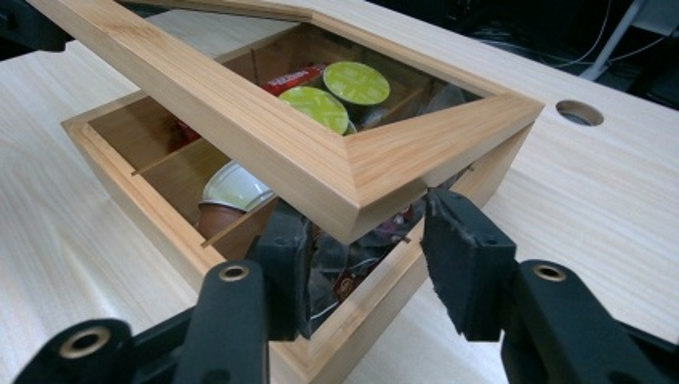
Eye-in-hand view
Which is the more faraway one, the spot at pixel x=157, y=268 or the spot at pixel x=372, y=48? The spot at pixel x=372, y=48
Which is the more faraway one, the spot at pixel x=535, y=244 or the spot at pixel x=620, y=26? The spot at pixel x=620, y=26
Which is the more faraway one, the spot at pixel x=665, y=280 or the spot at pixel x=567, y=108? The spot at pixel x=567, y=108
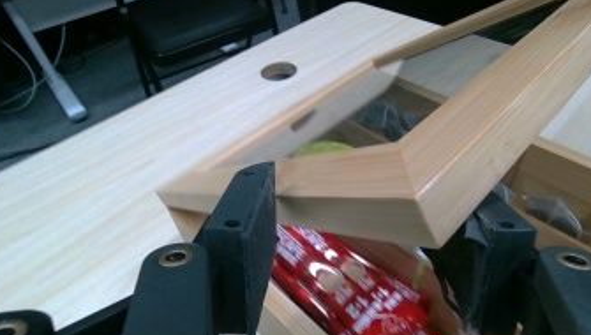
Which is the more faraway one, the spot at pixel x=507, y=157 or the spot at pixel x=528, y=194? The spot at pixel x=528, y=194
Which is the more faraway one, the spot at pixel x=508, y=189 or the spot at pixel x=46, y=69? The spot at pixel x=46, y=69
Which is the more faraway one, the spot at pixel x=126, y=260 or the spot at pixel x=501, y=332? The spot at pixel x=126, y=260
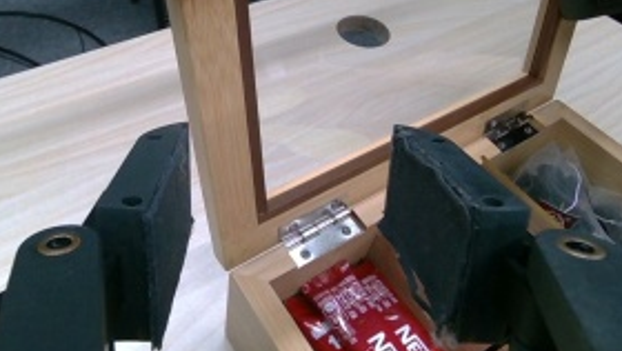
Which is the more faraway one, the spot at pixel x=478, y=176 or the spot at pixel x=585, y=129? The spot at pixel x=585, y=129
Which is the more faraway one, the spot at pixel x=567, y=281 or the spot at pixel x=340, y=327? The spot at pixel x=340, y=327
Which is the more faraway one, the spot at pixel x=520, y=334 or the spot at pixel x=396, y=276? The spot at pixel x=396, y=276
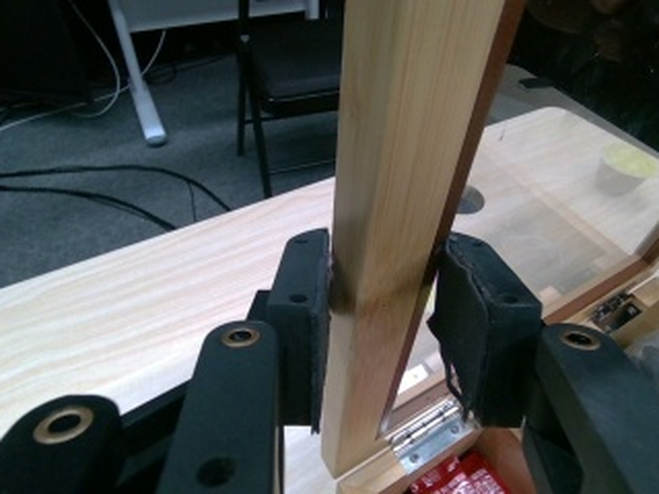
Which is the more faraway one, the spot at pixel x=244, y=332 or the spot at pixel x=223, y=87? The spot at pixel x=223, y=87
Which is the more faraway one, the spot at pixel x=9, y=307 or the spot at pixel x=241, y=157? The spot at pixel x=241, y=157
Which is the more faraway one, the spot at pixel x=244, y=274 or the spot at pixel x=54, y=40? The spot at pixel x=54, y=40
